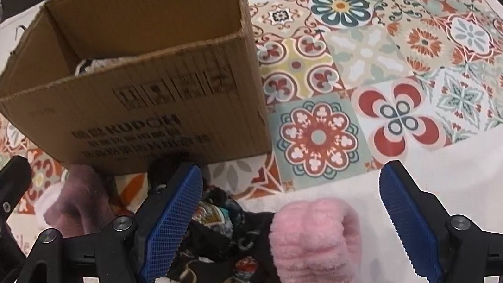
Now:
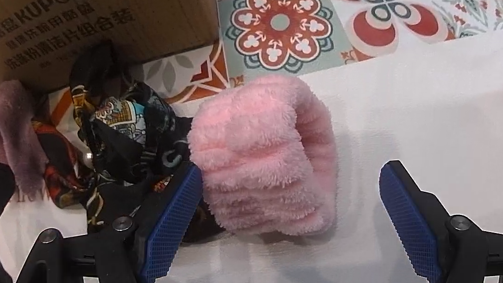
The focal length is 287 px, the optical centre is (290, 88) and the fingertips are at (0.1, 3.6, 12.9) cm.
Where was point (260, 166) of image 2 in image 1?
[322, 257]
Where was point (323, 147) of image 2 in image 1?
[353, 237]
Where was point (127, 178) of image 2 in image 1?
[214, 258]
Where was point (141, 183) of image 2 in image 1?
[227, 261]
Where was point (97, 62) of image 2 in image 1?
[181, 172]
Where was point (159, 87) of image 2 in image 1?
[225, 186]
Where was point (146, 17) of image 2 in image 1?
[221, 140]
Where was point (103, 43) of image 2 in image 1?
[182, 155]
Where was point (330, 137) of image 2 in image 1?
[358, 230]
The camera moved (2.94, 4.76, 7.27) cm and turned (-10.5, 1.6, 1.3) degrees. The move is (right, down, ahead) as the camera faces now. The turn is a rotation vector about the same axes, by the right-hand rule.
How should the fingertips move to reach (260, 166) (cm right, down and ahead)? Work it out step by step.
Match in image 1: (322, 257)
Lens distortion: too large to triangulate
Depth by eye ≈ 10.5 cm
Right of the camera = (x - centre x) * depth / focal length = (260 - 290) * 10.5 / 287 = -1.1 cm
Down from the camera = (y - centre y) * depth / focal length = (166 - 88) * 10.5 / 287 = 2.9 cm
Offset = (right, down, depth) - fingertips = (-1.1, 2.9, 10.5) - (0.1, 3.6, 12.9) = (-1.2, -0.7, -2.4) cm
Would closing now pinch that exact spot? maybe
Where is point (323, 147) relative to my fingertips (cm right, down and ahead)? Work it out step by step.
Match in image 1: (353, 237)
Lens distortion: too large to triangulate
Depth by eye ≈ 14.6 cm
Right of the camera = (x - centre x) * depth / focal length = (323 - 290) * 14.6 / 287 = 1.7 cm
Down from the camera = (y - centre y) * depth / focal length = (147 - 88) * 14.6 / 287 = 3.0 cm
Offset = (right, down, depth) - fingertips = (1.7, 3.0, 14.6) - (0.1, 3.6, 12.9) = (1.6, -0.6, 1.7) cm
Would closing now pinch that exact spot? no
